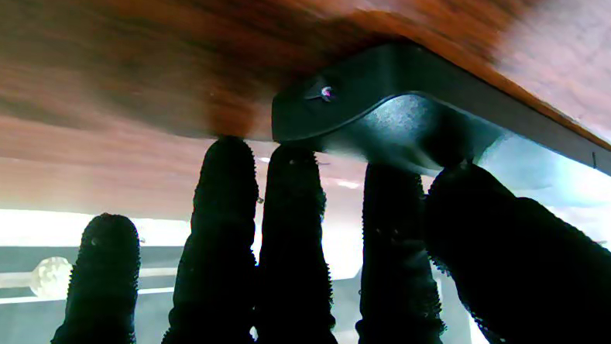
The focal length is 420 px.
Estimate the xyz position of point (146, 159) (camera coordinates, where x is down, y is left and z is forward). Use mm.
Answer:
(-5, 65, 170)

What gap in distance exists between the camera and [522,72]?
0.084 meters

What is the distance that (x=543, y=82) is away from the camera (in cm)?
9.1

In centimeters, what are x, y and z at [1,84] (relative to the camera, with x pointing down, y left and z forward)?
(-2.0, 7.0, 9.3)

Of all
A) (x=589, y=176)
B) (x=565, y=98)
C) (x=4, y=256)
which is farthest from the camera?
(x=4, y=256)

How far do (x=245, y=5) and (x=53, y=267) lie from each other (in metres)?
0.450

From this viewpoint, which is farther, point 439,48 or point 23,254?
point 23,254

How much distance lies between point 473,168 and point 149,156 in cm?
12.3

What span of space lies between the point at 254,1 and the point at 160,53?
2.6cm

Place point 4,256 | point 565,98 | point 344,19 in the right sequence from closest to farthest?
1. point 344,19
2. point 565,98
3. point 4,256

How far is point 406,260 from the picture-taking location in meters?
0.110

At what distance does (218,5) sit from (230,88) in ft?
0.108

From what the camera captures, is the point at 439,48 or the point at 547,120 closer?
the point at 439,48

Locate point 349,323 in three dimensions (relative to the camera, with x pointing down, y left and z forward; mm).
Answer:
(223, -64, 646)

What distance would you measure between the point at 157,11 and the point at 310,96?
31 mm

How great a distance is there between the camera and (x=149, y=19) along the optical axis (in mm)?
66

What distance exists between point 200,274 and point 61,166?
0.121 metres

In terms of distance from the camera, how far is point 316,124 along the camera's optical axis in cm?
7.8

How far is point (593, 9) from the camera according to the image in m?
0.065

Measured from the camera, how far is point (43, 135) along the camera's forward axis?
0.439 feet

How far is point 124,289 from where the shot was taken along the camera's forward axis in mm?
117

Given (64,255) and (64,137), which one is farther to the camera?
(64,255)

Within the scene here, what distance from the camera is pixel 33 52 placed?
0.077 meters
